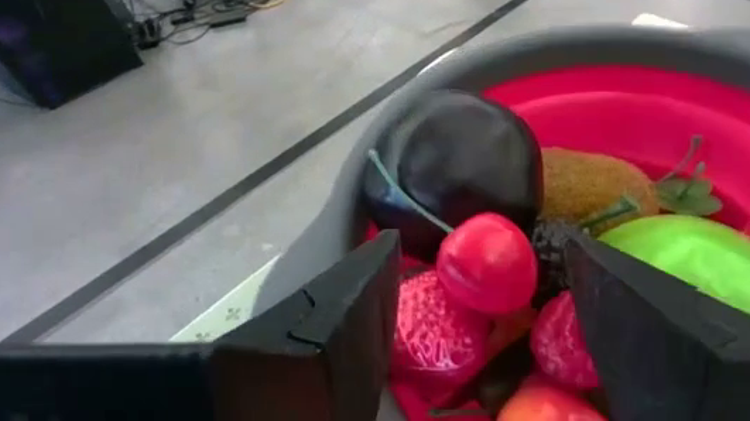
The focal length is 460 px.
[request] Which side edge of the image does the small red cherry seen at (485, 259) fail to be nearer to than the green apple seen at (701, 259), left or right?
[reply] right
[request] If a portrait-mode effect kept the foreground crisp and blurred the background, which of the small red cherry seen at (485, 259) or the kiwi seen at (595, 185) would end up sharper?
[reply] the small red cherry
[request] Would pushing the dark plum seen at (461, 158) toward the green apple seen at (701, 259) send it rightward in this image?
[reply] yes
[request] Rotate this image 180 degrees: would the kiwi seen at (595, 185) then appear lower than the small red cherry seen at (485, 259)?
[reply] yes
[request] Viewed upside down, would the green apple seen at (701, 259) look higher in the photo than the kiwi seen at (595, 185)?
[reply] yes
